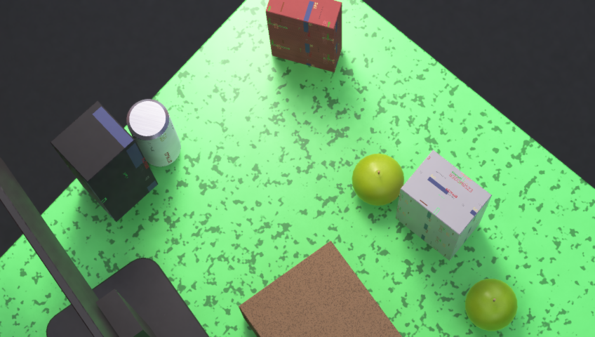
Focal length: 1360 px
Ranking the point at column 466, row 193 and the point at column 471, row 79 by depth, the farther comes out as the point at column 471, row 79.
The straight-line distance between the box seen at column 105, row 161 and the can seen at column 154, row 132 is 0.11 metres.
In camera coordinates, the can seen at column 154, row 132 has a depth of 1.67 metres.
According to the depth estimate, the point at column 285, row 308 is 1.65 metres from the camera.
